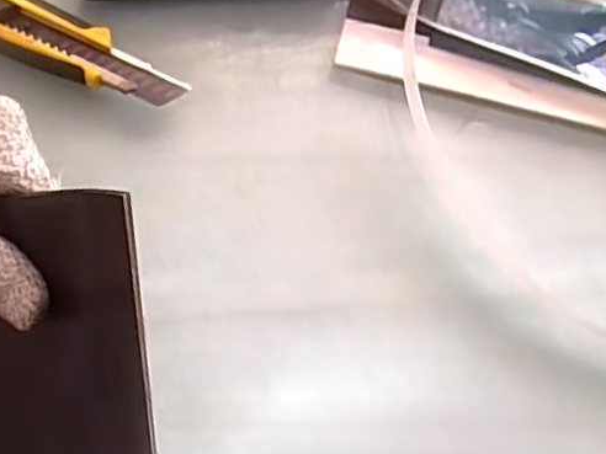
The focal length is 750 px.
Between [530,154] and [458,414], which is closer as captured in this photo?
[458,414]

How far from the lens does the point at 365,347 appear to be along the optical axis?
1.235 ft

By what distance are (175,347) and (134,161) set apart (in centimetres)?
9.9

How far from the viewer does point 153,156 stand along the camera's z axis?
387 millimetres

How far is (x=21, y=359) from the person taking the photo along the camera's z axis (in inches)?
18.78

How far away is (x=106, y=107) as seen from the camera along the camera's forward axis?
1.275 ft

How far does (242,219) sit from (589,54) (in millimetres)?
220

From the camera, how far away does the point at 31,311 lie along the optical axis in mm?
247

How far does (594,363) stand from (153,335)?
0.692ft

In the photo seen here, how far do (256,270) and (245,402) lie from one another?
64mm

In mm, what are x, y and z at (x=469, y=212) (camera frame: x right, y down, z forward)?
(83, -8, 403)

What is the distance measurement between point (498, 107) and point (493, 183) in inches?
1.66

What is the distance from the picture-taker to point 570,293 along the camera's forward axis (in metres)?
0.399

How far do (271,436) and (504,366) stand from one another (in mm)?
116

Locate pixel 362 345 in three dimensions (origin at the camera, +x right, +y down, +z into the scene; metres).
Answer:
(0.028, 0.057, 0.376)

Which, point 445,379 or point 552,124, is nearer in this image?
point 445,379

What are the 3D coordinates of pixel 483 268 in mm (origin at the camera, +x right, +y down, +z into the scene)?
(88, 21, 394)

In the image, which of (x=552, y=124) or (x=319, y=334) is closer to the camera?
(x=319, y=334)

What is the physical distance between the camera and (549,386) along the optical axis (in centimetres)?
38.0

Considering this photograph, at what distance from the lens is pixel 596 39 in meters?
0.450

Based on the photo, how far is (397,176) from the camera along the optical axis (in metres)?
0.404
